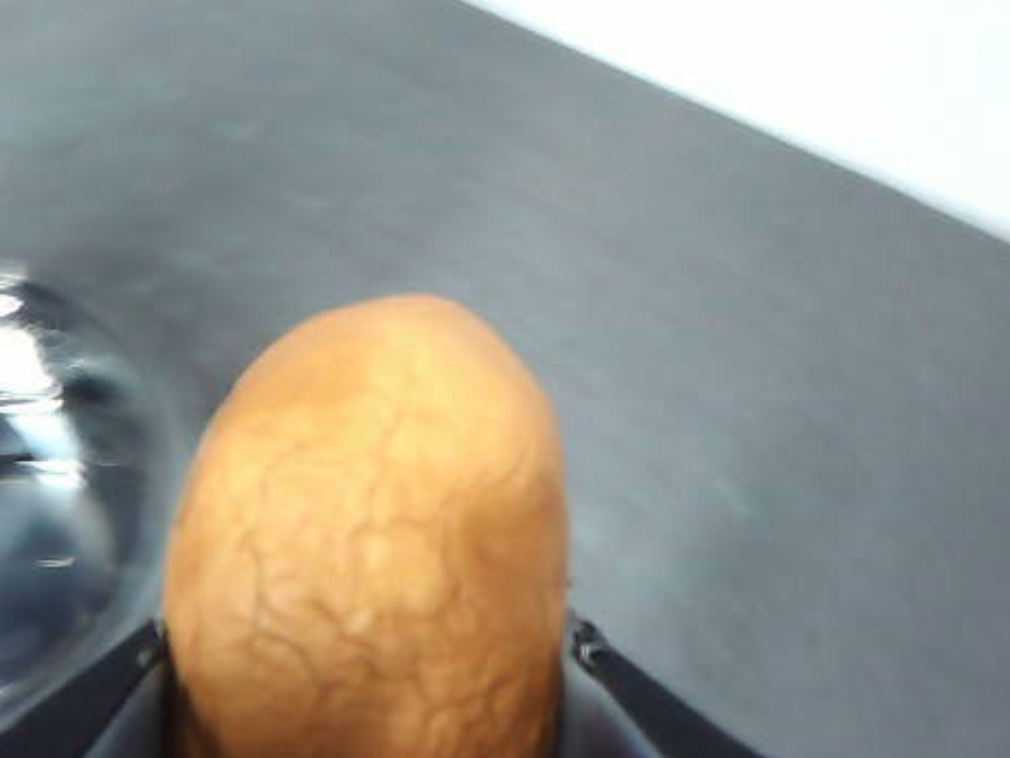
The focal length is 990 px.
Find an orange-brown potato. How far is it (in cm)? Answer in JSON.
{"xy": [363, 605], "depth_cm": 10.3}
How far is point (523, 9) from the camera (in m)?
0.726
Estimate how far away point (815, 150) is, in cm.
67.9
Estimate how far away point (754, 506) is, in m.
0.563
